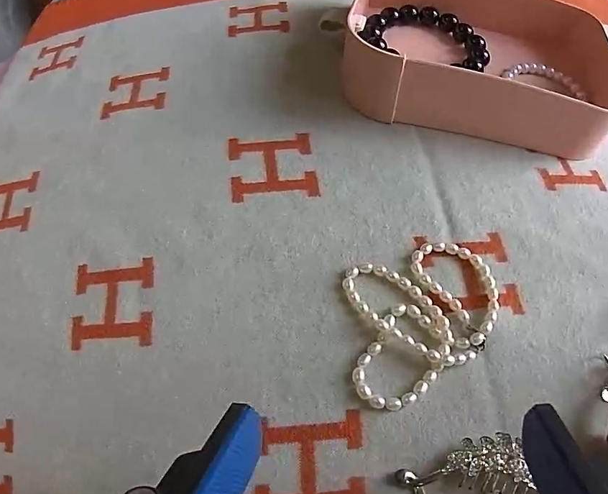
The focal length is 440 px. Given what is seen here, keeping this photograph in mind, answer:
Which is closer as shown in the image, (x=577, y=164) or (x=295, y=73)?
(x=577, y=164)

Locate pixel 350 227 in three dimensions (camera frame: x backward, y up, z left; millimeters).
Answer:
(-214, 9, -22)

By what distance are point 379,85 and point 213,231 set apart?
115 millimetres

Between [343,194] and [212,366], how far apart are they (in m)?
0.10

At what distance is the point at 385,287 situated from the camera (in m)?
0.20

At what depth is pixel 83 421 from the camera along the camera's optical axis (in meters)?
0.17

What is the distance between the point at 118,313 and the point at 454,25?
28.4 centimetres

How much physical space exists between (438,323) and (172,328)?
0.394 feet

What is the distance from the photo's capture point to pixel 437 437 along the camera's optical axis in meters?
0.17

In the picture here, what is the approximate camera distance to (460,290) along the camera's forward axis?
196 mm

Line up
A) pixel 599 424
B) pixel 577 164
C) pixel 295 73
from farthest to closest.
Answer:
pixel 295 73 > pixel 577 164 > pixel 599 424

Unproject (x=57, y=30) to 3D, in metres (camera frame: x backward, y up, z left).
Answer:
(-0.328, 0.200, 0.238)

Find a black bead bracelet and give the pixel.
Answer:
(427, 29)

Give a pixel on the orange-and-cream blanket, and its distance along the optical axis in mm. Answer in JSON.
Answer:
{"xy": [118, 180], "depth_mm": 236}

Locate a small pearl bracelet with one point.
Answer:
[542, 72]

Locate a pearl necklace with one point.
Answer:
(420, 324)

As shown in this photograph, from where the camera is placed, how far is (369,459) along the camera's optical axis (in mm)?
163

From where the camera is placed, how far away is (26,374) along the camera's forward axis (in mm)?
185

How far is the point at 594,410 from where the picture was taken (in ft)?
0.53

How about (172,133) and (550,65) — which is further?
(550,65)

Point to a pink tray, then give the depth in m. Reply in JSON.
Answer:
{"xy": [499, 101], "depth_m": 0.212}

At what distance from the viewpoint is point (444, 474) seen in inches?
6.01
